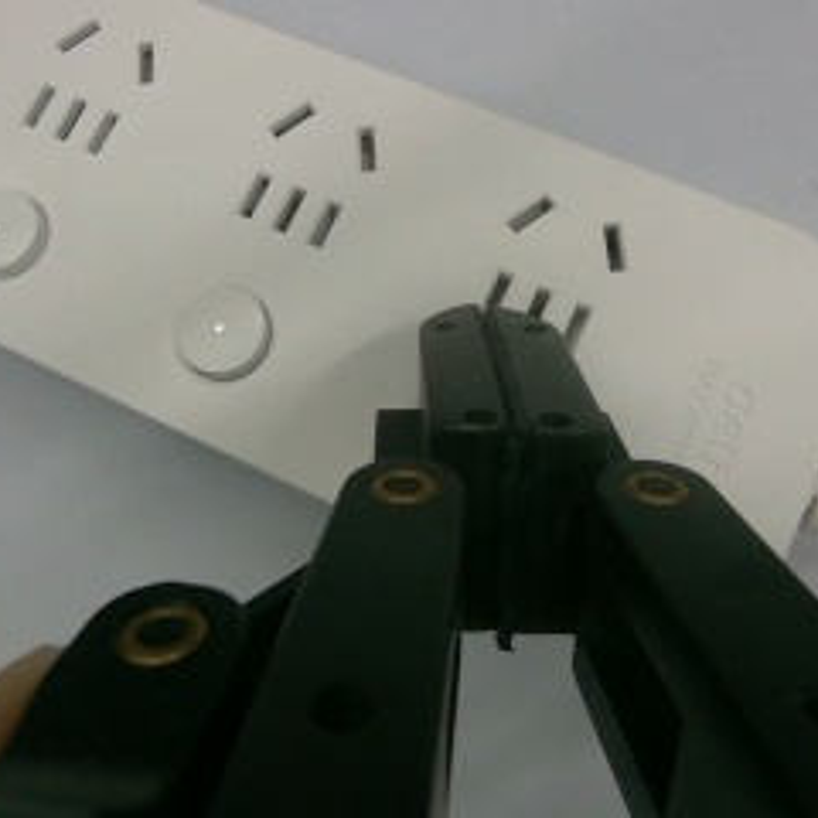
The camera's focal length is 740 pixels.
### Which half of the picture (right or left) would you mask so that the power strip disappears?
Left.

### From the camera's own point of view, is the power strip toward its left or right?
Left.

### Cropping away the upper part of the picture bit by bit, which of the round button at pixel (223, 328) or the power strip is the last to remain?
The round button.

